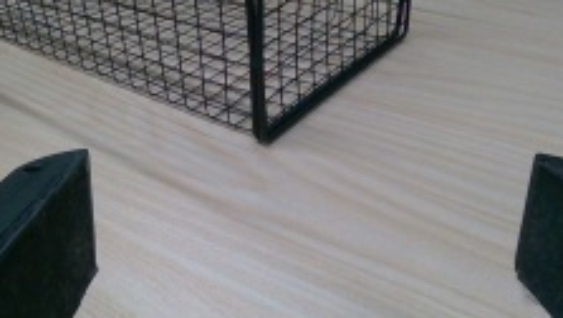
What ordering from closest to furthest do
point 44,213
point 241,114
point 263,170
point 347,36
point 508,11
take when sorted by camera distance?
point 44,213
point 263,170
point 241,114
point 347,36
point 508,11

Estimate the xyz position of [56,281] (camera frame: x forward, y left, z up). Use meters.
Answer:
(0.076, 0.032, -0.017)

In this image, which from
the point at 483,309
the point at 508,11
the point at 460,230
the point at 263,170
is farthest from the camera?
the point at 508,11

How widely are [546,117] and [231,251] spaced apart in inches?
6.50

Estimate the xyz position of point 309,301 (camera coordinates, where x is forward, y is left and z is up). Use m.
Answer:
(0.174, -0.008, -0.045)

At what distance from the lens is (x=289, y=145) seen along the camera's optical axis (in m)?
0.245

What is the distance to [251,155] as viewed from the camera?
0.239m

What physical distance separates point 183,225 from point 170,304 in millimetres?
36

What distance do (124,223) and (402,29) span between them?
218mm

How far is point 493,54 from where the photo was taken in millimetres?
317

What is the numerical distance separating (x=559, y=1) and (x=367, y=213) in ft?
0.887

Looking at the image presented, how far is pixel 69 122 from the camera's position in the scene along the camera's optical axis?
0.262 meters

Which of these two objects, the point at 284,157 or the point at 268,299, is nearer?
the point at 268,299

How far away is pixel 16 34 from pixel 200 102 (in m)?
0.162

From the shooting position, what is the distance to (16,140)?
250 millimetres

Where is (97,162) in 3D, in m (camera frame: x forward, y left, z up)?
(0.235, 0.080, -0.002)

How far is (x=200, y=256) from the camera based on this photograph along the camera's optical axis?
0.624 feet

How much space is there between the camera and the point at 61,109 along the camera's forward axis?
0.271 meters

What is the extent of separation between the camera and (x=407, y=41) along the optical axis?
13.14 inches

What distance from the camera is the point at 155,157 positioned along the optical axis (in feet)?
0.777

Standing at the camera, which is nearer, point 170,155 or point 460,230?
point 460,230

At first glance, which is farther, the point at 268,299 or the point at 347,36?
the point at 347,36

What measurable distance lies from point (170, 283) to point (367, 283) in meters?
0.064
